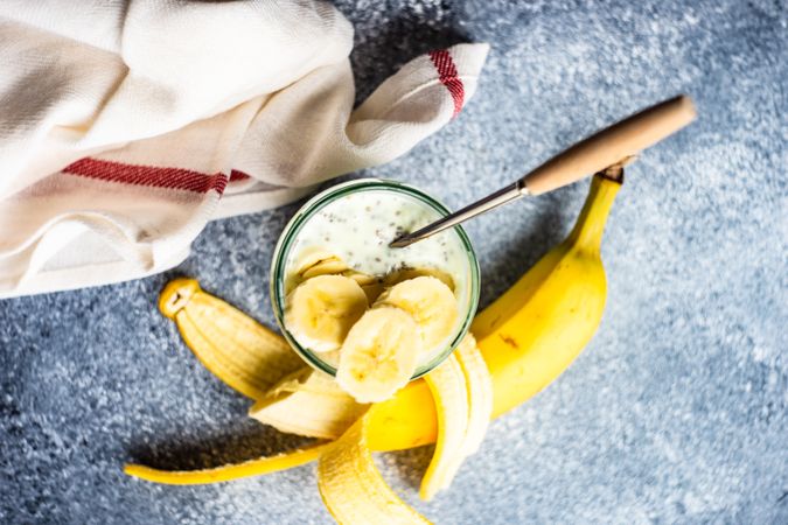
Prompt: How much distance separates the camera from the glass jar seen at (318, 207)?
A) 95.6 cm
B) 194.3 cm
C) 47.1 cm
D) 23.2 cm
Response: C

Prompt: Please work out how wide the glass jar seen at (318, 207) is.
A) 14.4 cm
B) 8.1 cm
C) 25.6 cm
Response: B

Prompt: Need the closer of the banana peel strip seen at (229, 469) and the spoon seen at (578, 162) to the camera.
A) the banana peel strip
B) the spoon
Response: B

